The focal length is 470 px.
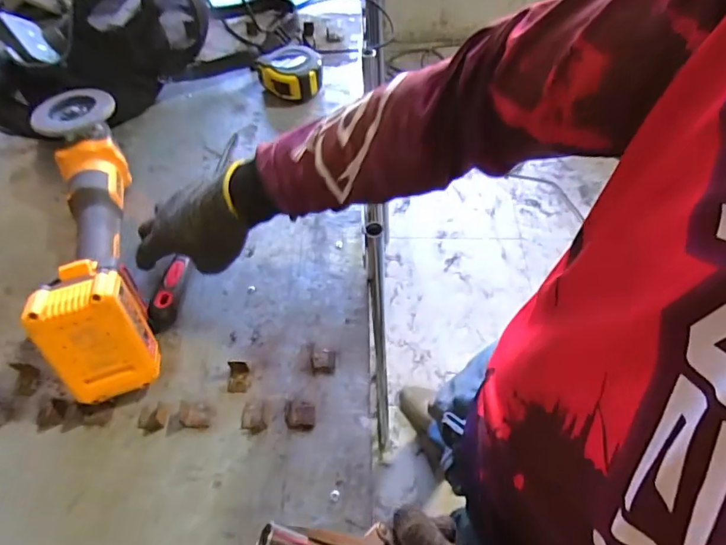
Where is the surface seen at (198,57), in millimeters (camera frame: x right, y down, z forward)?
(-264, -344, 756)

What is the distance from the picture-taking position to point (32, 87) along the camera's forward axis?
608 millimetres

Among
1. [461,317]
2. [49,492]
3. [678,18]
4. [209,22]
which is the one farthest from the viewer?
[461,317]

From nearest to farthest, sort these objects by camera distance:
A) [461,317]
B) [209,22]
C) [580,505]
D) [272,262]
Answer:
[580,505] → [272,262] → [209,22] → [461,317]

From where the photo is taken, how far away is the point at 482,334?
139.9 cm

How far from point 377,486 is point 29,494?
912mm

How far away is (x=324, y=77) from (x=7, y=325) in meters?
0.530

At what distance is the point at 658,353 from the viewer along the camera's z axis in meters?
0.225

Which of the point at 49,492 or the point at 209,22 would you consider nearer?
the point at 49,492

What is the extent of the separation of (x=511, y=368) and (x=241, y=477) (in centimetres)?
25.9

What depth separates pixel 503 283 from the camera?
1.522 meters

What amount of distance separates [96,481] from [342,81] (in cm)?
60.7

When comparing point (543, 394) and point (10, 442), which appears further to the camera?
point (10, 442)

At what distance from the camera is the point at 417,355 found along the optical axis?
1.377 metres

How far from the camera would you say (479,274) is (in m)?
1.537

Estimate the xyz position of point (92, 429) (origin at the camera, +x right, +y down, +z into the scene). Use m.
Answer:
(-0.259, 0.150, 0.451)

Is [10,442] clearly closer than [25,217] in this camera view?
Yes

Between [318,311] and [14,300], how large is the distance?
0.340 m

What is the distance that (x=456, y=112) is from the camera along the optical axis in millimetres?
325

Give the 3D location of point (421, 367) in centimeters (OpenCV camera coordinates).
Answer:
(16.7, 27.2, 135.3)

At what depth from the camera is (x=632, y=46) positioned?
0.234 meters

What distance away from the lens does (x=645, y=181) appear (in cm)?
25.2

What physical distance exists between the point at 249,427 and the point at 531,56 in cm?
38.8
